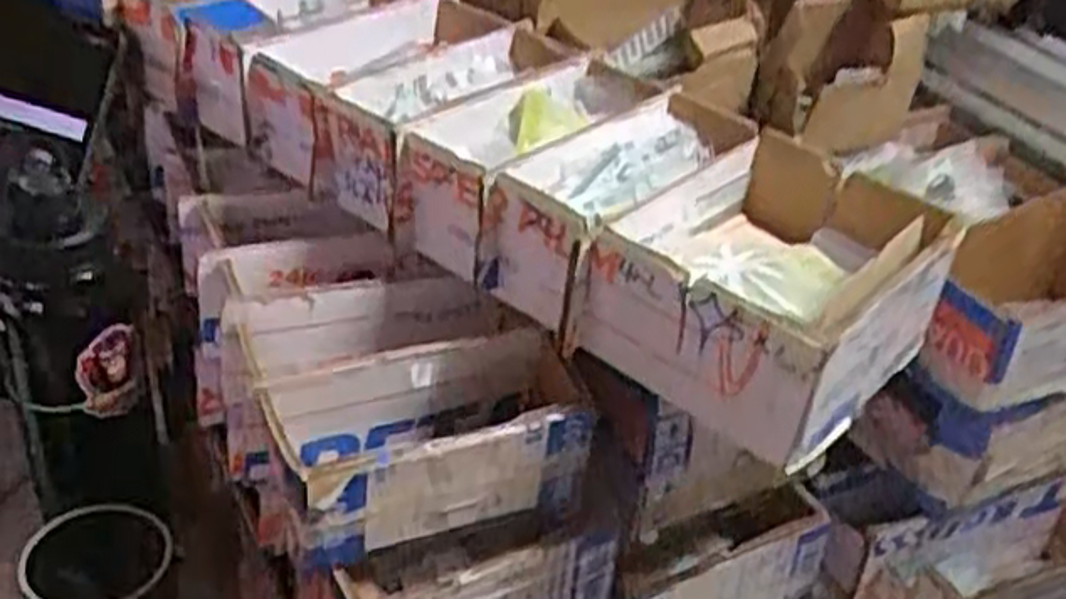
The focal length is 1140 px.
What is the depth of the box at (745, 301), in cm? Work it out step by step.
Edges: (606, 225), (875, 394)
True size ≈ 16.5 cm
Apparent size = √((875 - 606)² + (394 - 225)²) = 318 px
Depth = focal length × true size / apparent size = 1140 × 16.5 / 318 = 59.2 cm
